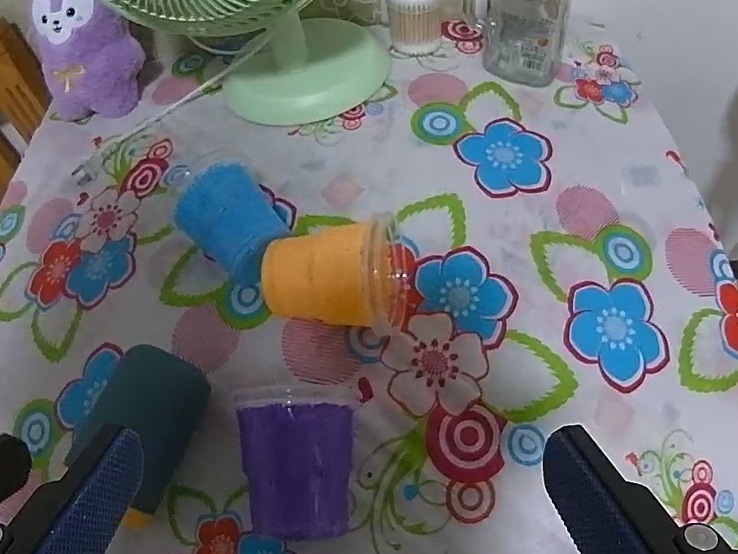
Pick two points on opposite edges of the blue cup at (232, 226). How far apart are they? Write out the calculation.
Physical size ≈ 6.4 cm
Opposite edges: (205, 255), (267, 190)
Size in the image = √((267 - 205)² + (255 - 190)²) = 90 px
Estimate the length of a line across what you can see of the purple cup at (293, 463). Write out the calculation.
Physical size ≈ 5.9 cm
Opposite edges: (241, 467), (353, 459)
Size in the image = √((353 - 241)² + (467 - 459)²) = 112 px
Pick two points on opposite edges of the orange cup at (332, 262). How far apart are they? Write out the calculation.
Physical size ≈ 6.2 cm
Opposite edges: (328, 226), (340, 327)
Size in the image = √((340 - 328)² + (327 - 226)²) = 102 px
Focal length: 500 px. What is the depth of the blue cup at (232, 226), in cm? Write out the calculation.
Distance from the camera = focal length · physical size / size in the image = 500 · 6.4 / 90 = 35.6 cm
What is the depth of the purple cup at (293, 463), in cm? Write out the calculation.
Distance from the camera = focal length · physical size / size in the image = 500 · 5.9 / 112 = 26.3 cm
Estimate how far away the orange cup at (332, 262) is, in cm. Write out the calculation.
Distance from the camera = focal length · physical size / size in the image = 500 · 6.2 / 102 = 30.4 cm
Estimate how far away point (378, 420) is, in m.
0.306
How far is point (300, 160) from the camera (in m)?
0.430
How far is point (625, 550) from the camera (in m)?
0.070
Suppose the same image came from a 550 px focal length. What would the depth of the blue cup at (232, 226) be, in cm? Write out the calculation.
Distance from the camera = focal length · physical size / size in the image = 550 · 6.4 / 90 = 39.1 cm
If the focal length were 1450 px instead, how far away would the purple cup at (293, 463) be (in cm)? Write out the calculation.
Distance from the camera = focal length · physical size / size in the image = 1450 · 5.9 / 112 = 76.4 cm
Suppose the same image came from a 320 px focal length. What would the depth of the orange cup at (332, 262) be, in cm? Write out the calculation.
Distance from the camera = focal length · physical size / size in the image = 320 · 6.2 / 102 = 19.5 cm
